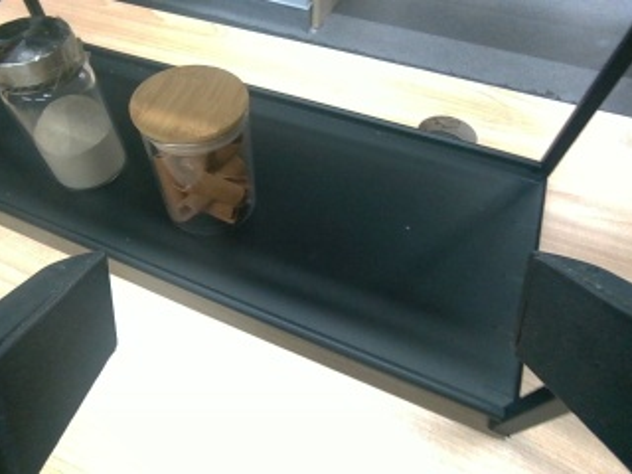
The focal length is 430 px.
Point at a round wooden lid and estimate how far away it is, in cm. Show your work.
Location: (188, 107)
Endpoints: (131, 104), (247, 104)
Apparent size = 247 − 131 = 116 px
Real size ≈ 6.6 cm
Distance = focal length × real size / apparent size = 430 × 6.6 / 116 = 24.5 cm
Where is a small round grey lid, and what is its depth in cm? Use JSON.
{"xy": [30, 54], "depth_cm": 24.4}
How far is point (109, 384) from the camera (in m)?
0.252
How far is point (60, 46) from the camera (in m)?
0.248
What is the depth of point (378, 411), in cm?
23.9
